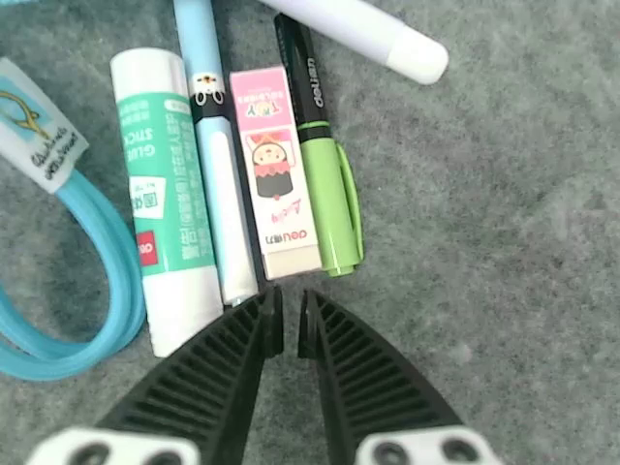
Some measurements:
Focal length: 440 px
**How much distance separates the camera from the spot at pixel 186,256?**
The depth of the spot at pixel 186,256 is 11.4 cm.

**The eraser at 273,174 from the spot at pixel 200,97, distance?**
The distance from the eraser at 273,174 to the spot at pixel 200,97 is 3.1 cm.

**Next, the distance between the spot at pixel 97,33 and the spot at pixel 186,256.**
The distance separating the spot at pixel 97,33 and the spot at pixel 186,256 is roughly 7.6 cm.

**Calculate the distance from the spot at pixel 93,133 to the spot at pixel 86,362.**
The 3D distance between the spot at pixel 93,133 and the spot at pixel 86,362 comes to 6.6 cm.

**Depth of the eraser at 273,174 from the viewer?**
In this image, the depth of the eraser at 273,174 is roughly 12.1 cm.

